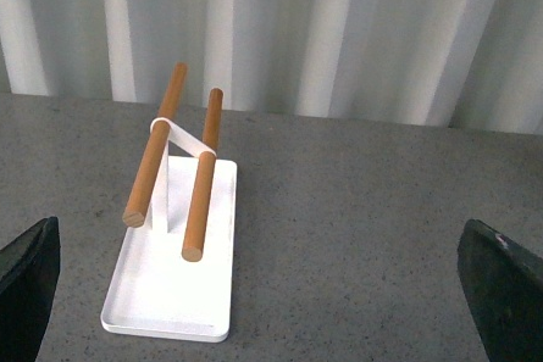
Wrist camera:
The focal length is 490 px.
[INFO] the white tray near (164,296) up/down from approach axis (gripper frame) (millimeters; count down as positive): 264
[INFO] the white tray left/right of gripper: left
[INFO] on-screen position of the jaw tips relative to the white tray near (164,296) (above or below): above
